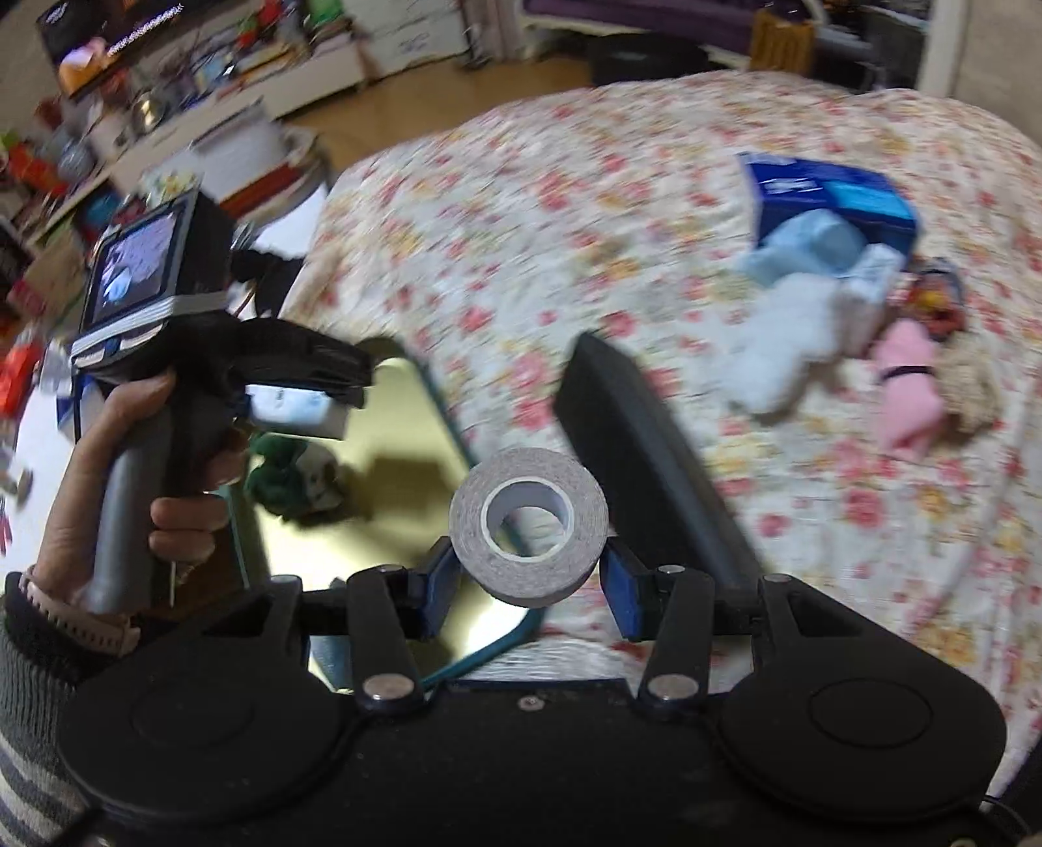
Where, right or left, would the white plush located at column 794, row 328 be in a left-right mirrored copy of the picture? left
Suppose a camera move to centre the blue tissue box located at column 787, row 186 is too small. Which side of centre will the blue tissue box located at column 787, row 186 still be on, left or right? right
For someone facing the lens head-on, which arm, right or left, would have to reach across their body to touch the green toy? left
Which side edge of the image is the green toy not nearer to than the grey tape roll, left or right? right
To grab the grey tape roll from the side while staying clear of the white plush, approach from its left or right side, camera's view? left
If the green toy and the grey tape roll were towed in a line straight toward the camera, would the grey tape roll be in front? yes
